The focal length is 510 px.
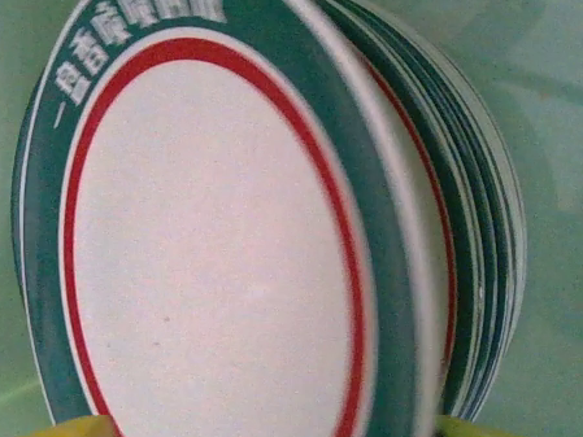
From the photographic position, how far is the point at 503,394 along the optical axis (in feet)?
0.57

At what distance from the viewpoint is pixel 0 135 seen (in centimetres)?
18.5

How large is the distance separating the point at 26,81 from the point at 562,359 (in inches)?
8.28

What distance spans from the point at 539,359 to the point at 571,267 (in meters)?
0.03

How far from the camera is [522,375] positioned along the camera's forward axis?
0.17 m

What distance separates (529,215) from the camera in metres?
0.16

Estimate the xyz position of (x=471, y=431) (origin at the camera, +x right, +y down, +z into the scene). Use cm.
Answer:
(2.9, 3.5, 8.3)

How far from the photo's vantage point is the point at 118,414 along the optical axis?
133 mm

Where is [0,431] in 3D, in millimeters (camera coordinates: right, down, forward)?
(-113, 83, 186)

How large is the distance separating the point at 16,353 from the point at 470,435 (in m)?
0.20

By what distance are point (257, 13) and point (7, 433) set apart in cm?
18.7

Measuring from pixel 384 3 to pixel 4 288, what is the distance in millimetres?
183

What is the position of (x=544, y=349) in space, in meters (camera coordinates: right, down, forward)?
(0.081, 0.042, 0.166)

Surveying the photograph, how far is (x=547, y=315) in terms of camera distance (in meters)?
0.16

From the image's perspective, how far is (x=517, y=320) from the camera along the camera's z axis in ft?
0.55

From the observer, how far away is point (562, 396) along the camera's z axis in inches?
6.47

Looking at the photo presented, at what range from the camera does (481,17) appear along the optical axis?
0.17 metres
